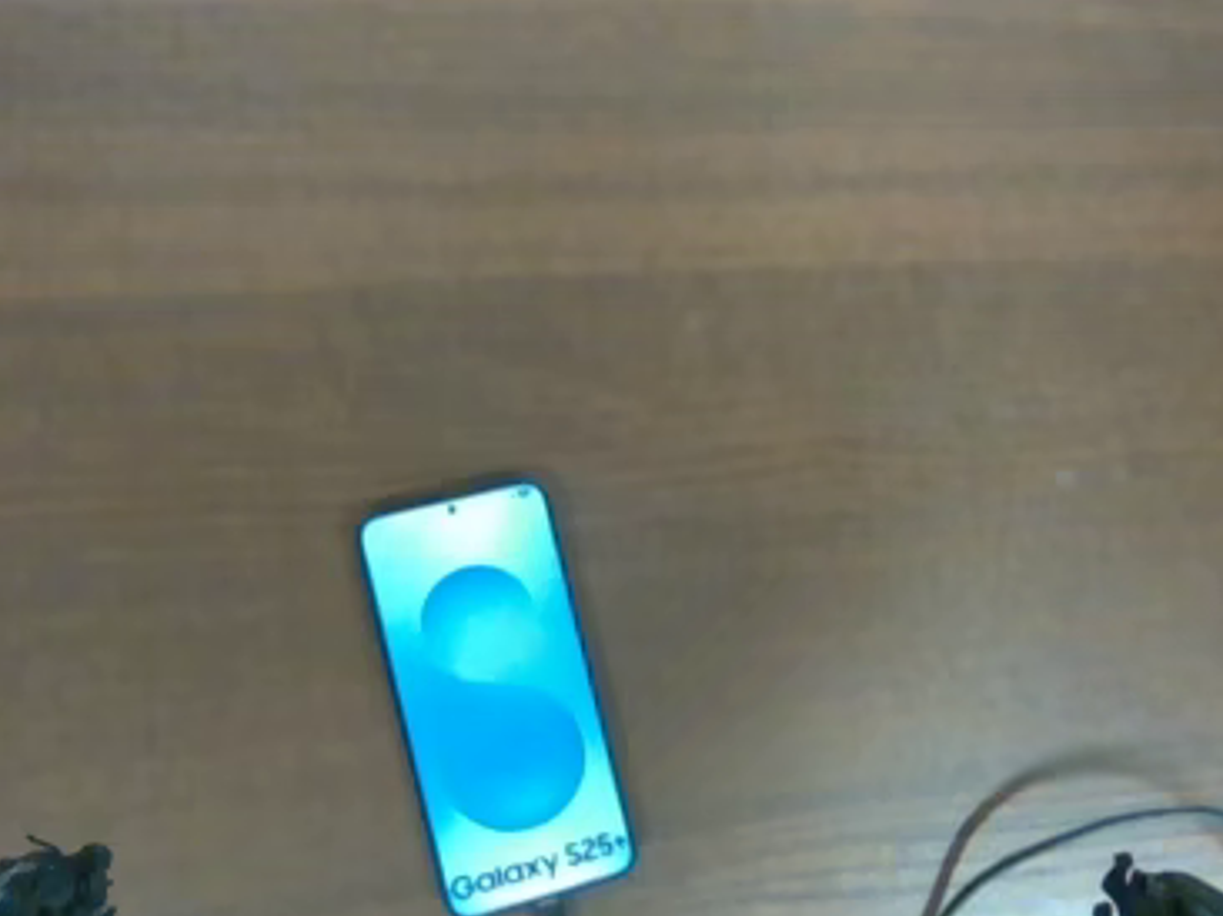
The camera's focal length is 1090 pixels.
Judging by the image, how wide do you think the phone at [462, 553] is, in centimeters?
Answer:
Approximately 7.4 cm.
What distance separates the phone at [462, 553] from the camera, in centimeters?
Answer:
Approximately 42.0 cm.
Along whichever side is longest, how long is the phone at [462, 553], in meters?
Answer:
Approximately 0.157 m.
